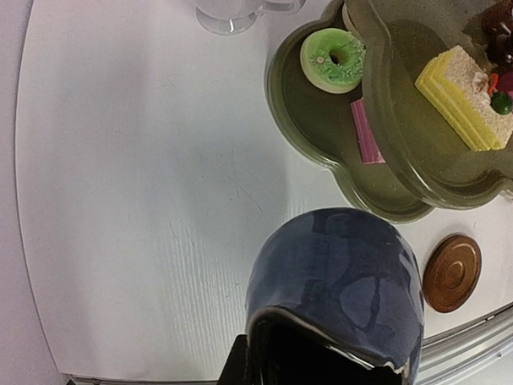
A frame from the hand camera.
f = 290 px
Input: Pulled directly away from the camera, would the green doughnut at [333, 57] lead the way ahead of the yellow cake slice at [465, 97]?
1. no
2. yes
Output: 2.
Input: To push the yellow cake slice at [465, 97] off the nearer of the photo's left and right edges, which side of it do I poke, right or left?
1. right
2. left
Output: 2.
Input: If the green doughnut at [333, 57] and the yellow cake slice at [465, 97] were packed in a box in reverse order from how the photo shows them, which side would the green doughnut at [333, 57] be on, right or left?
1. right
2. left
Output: 1.
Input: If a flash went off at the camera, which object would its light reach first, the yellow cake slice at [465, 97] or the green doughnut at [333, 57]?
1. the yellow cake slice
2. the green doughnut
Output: 1.
